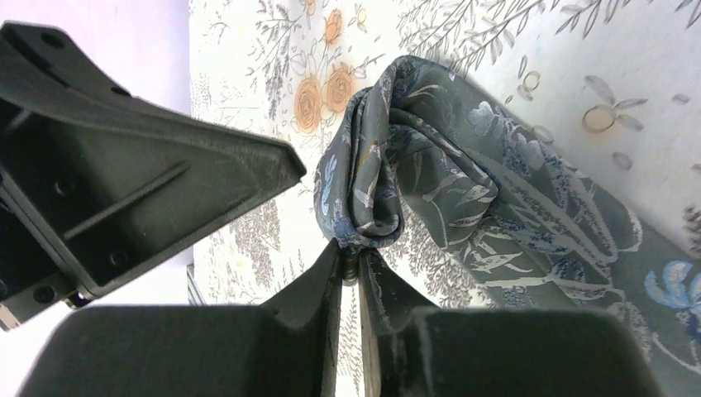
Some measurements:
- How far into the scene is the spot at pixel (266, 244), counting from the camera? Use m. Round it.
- 0.34 m
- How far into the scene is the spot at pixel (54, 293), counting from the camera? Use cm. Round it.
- 12 cm
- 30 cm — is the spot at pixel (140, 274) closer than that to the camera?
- Yes
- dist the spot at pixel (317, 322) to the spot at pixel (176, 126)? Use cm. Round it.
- 8 cm
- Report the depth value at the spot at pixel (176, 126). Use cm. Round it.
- 12 cm
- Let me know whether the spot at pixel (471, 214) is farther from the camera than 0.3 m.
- No
